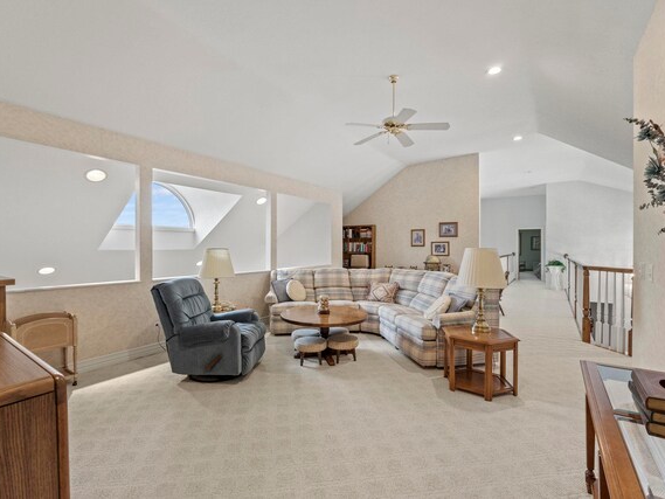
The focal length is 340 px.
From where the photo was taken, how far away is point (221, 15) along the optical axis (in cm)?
271

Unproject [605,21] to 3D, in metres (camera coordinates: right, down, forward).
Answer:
(1.81, -1.51, 2.26)

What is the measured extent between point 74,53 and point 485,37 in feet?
11.0

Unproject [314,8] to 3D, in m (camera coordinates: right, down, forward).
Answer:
(-0.13, -1.80, 2.55)

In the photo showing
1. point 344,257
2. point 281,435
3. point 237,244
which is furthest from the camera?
point 344,257

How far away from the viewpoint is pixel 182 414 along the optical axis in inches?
103

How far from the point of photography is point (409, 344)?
3.88 metres

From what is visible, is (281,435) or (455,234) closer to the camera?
(281,435)

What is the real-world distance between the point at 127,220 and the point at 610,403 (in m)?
5.61

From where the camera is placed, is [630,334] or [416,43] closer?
[416,43]

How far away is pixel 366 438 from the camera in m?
2.28

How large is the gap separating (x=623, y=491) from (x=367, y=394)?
2246mm

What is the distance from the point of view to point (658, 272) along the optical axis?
6.36ft

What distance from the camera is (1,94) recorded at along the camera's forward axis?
288 cm

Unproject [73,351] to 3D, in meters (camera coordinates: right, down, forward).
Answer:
(-2.52, 0.99, 3.30)

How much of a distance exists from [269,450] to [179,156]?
367 centimetres

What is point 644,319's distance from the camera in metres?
2.30

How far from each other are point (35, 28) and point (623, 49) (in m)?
4.32

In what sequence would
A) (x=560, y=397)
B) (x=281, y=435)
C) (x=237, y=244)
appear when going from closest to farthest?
(x=281, y=435), (x=560, y=397), (x=237, y=244)

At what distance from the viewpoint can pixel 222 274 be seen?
399cm

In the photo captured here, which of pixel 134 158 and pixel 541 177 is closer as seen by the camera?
pixel 134 158

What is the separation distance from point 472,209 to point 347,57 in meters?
4.79

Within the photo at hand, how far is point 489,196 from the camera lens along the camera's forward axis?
475 inches
